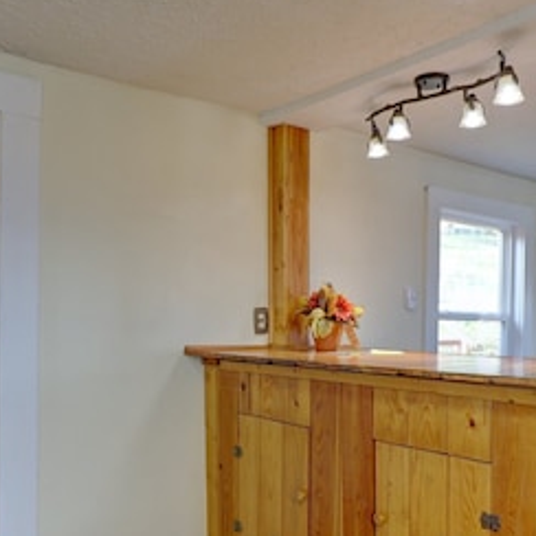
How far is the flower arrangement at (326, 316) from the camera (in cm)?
291.5
